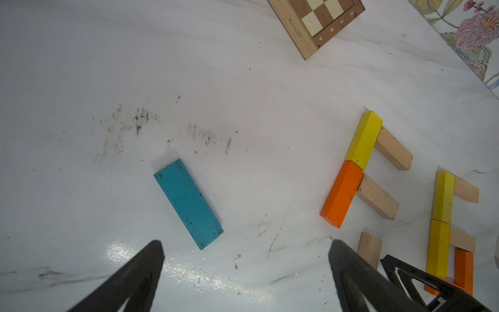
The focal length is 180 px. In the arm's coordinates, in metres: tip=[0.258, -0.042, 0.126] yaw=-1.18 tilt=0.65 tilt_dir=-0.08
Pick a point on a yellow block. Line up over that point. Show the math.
Yellow block: at (361, 148)
Going straight down, the gripper lands at: (215, 208)
Gap right in the image ~ 0.218 m
Gap up in the image ~ 0.071 m
Image right, in the arm's axes = (cos(yaw), sin(yaw)) = (cos(-1.18), sin(-1.18)) = (0.381, -0.925)
Image up, in the arm's axes = (-sin(yaw), cos(yaw)) = (0.925, 0.381)
Move = gap right * image right + gap up * image up = 0.218 * (0.381, -0.925) + 0.071 * (0.925, 0.381) = (0.149, -0.175) m
Target = tip + move = (0.258, -0.042) + (0.149, -0.175) = (0.407, -0.217) m
Length of the move = sqrt(0.149**2 + (-0.175)**2) = 0.230 m
Lined up to begin with (within 0.02 m)? 0.230 >= 0.02, so no
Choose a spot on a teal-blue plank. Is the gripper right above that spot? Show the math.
Teal-blue plank: at (174, 179)
Going straight down, the gripper lands at: (215, 208)
Gap right in the image ~ -0.044 m
Gap up in the image ~ 0.033 m
Image right, in the arm's axes = (cos(yaw), sin(yaw)) = (cos(-1.18), sin(-1.18)) = (0.381, -0.925)
Image up, in the arm's axes = (-sin(yaw), cos(yaw)) = (0.925, 0.381)
Move = gap right * image right + gap up * image up = -0.044 * (0.381, -0.925) + 0.033 * (0.925, 0.381) = (0.014, 0.053) m
Target = tip + move = (0.258, -0.042) + (0.014, 0.053) = (0.272, 0.011) m
Length of the move = sqrt(0.014**2 + 0.053**2) = 0.055 m
Lined up (within 0.02 m)? 0.055 >= 0.02, so no
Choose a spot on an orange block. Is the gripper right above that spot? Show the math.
Orange block: at (350, 174)
Going straight down, the gripper lands at: (215, 208)
Gap right in the image ~ 0.195 m
Gap up in the image ~ 0.035 m
Image right, in the arm's axes = (cos(yaw), sin(yaw)) = (cos(-1.18), sin(-1.18)) = (0.381, -0.925)
Image up, in the arm's axes = (-sin(yaw), cos(yaw)) = (0.925, 0.381)
Move = gap right * image right + gap up * image up = 0.195 * (0.381, -0.925) + 0.035 * (0.925, 0.381) = (0.107, -0.167) m
Target = tip + move = (0.258, -0.042) + (0.107, -0.167) = (0.365, -0.209) m
Length of the move = sqrt(0.107**2 + (-0.167)**2) = 0.198 m
Lined up (within 0.02 m)? 0.198 >= 0.02, so no
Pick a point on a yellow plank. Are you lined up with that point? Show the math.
Yellow plank: at (444, 182)
Going straight down, the gripper lands at: (215, 208)
Gap right in the image ~ 0.430 m
Gap up in the image ~ 0.018 m
Image right, in the arm's axes = (cos(yaw), sin(yaw)) = (cos(-1.18), sin(-1.18)) = (0.381, -0.925)
Image up, in the arm's axes = (-sin(yaw), cos(yaw)) = (0.925, 0.381)
Move = gap right * image right + gap up * image up = 0.430 * (0.381, -0.925) + 0.018 * (0.925, 0.381) = (0.180, -0.391) m
Target = tip + move = (0.258, -0.042) + (0.180, -0.391) = (0.438, -0.433) m
Length of the move = sqrt(0.180**2 + (-0.391)**2) = 0.430 m
Lined up (within 0.02 m)? 0.430 >= 0.02, so no
